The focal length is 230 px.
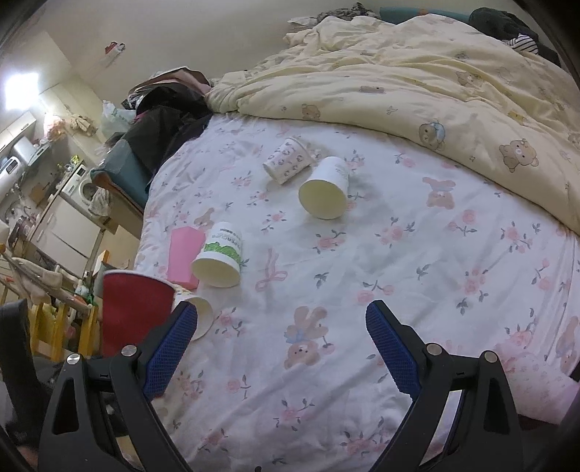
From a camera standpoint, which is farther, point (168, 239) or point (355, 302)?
point (168, 239)

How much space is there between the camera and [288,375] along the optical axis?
21.5cm

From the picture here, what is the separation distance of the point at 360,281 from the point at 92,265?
277.5 cm

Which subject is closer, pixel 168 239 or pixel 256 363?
pixel 256 363

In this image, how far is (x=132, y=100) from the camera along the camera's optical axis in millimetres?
950

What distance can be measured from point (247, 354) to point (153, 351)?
0.700 ft

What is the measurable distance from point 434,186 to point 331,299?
0.218 m

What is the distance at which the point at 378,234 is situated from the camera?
0.282 metres

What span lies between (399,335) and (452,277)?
0.603 feet

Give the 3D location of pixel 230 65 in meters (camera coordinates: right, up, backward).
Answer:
(-0.385, 1.154, -1.162)

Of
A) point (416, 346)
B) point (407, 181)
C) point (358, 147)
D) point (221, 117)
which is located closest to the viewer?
point (416, 346)

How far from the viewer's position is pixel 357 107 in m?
0.374

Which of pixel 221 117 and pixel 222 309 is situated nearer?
pixel 222 309

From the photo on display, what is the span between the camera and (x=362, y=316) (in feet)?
0.762

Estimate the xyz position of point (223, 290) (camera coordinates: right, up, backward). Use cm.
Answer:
(-10.2, -8.3, -32.9)

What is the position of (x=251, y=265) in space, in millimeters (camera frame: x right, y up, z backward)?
(-58, -44, -336)

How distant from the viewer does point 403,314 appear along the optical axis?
0.689 feet

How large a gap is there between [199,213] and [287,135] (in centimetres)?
27.9

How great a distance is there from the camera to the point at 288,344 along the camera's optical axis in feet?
0.793

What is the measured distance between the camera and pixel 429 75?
0.354 meters

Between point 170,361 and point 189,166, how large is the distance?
64.3 centimetres

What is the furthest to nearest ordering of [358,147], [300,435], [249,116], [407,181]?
[249,116]
[358,147]
[407,181]
[300,435]

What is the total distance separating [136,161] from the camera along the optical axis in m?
0.598
